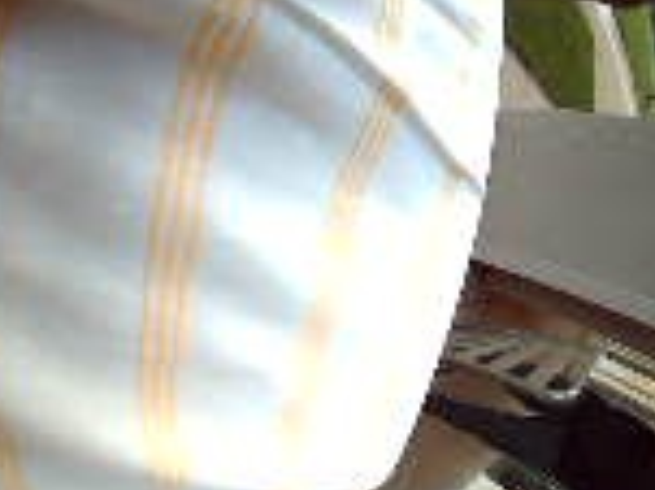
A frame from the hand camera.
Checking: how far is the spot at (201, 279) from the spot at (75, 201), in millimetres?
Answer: 44 millimetres
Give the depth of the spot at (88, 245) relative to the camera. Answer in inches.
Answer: 2.9 inches
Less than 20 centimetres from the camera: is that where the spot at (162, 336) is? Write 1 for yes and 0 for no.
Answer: 1
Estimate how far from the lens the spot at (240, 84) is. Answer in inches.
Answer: 3.5 inches
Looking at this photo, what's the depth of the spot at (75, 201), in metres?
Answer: 0.069 metres
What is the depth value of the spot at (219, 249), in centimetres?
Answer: 9.8 centimetres
